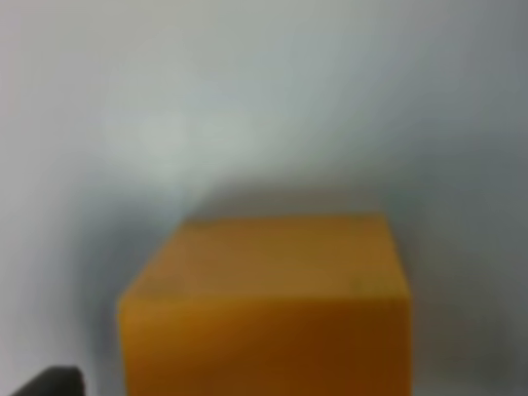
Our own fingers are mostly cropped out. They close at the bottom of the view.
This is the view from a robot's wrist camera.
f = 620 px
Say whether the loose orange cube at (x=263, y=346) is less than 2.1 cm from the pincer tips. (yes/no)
no
